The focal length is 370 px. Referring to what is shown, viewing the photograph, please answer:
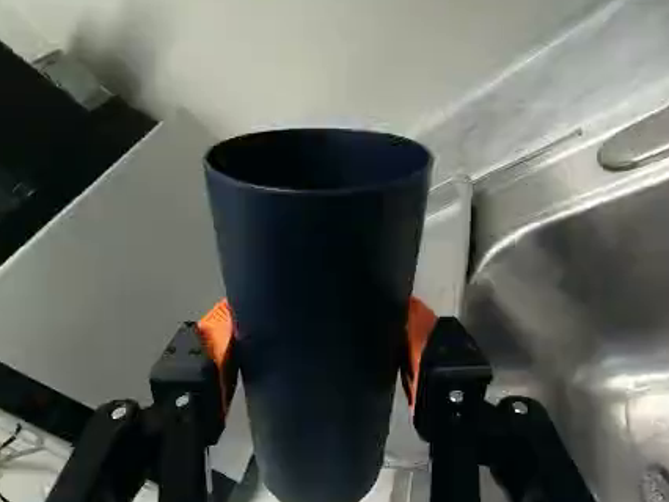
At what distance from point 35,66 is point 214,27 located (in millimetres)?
218

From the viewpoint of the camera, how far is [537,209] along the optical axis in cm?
37.2

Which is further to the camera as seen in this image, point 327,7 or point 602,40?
point 327,7

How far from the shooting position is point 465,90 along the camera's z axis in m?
0.433

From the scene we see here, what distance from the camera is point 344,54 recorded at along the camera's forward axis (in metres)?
0.444

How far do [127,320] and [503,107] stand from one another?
1.472 feet

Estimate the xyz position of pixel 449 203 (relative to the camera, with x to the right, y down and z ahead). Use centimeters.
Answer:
(14.1, -6.0, 46.9)

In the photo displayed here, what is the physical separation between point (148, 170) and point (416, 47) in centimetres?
33.4

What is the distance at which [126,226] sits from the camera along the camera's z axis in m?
0.376

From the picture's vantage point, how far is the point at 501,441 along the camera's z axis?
11.9 centimetres

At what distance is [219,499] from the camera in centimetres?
36.1

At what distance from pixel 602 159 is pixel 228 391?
0.372 m

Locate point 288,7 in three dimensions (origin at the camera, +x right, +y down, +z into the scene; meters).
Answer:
(-0.054, -0.284, 0.422)

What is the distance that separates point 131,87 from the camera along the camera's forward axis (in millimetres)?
561

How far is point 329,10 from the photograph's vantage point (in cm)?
41.4

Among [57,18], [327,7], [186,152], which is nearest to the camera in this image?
[327,7]

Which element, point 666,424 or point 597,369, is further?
point 597,369
